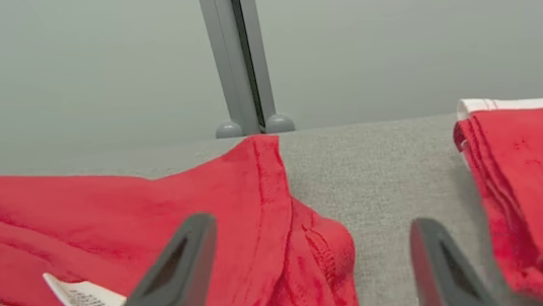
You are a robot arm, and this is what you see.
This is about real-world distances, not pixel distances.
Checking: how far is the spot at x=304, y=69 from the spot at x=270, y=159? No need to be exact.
Straight line: 38 cm.
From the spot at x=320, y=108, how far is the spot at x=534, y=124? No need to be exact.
Close to 45 cm.
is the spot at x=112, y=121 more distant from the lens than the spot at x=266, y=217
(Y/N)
Y
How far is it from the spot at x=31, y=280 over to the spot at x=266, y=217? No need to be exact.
Somewhere around 11 cm.
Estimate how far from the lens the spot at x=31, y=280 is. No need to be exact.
Depth: 23 cm.
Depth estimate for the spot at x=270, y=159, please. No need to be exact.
Its depth is about 29 cm.
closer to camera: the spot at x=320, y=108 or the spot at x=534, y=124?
The nearer one is the spot at x=534, y=124.
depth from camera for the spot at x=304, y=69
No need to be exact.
It's about 66 cm away.
